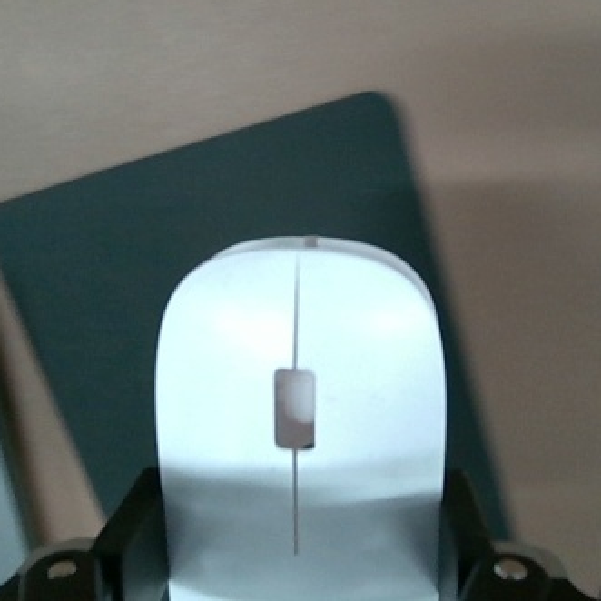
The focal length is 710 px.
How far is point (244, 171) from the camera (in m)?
0.250
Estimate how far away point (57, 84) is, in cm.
24.8
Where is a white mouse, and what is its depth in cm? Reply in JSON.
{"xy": [302, 374], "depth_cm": 12.9}
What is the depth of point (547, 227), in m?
0.247
